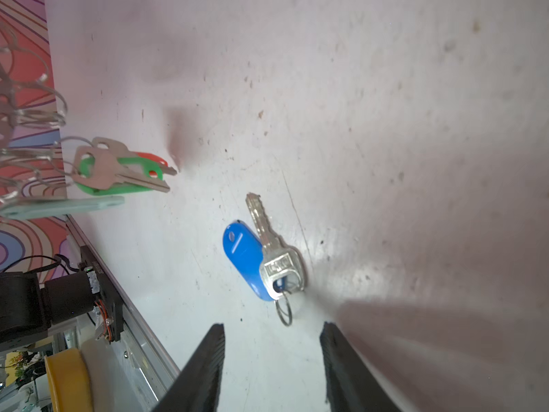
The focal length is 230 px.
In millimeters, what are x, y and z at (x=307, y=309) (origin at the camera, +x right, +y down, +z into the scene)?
(16, 47, 112)

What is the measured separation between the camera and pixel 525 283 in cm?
6.3

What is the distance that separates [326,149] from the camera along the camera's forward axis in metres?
0.093

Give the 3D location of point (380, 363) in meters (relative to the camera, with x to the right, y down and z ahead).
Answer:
(0.042, 0.059, 0.093)

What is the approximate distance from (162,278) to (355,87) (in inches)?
8.64

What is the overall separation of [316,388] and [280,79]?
0.455 feet

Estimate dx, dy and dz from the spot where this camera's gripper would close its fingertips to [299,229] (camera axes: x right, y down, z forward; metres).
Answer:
(0.014, -0.040, 0.015)

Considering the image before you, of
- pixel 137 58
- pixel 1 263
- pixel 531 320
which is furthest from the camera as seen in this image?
pixel 1 263

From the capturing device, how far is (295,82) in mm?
98

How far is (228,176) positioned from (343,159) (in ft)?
0.234

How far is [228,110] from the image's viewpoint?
0.418 ft

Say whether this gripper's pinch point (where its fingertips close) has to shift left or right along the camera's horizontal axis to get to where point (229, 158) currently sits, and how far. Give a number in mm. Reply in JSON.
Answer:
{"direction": "left", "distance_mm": 24}

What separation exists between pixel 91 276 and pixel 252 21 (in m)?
0.415

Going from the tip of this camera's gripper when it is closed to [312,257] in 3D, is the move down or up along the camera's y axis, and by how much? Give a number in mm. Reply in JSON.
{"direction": "up", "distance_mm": 28}

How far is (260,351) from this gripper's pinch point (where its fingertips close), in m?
0.055

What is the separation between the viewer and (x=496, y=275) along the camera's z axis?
0.219ft

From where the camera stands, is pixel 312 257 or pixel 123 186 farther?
pixel 123 186

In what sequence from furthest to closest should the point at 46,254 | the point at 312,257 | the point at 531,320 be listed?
the point at 46,254, the point at 312,257, the point at 531,320

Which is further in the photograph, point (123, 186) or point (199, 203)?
point (199, 203)

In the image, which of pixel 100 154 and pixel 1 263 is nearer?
pixel 100 154

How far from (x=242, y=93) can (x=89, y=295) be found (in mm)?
400

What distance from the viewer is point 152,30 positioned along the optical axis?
0.170m

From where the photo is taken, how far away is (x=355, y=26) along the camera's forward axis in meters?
0.080

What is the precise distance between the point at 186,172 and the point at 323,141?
0.110 metres

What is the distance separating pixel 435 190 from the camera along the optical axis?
0.072 meters

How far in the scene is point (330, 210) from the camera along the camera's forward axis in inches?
3.81

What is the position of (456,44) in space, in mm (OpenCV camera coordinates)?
(50, -42, 64)
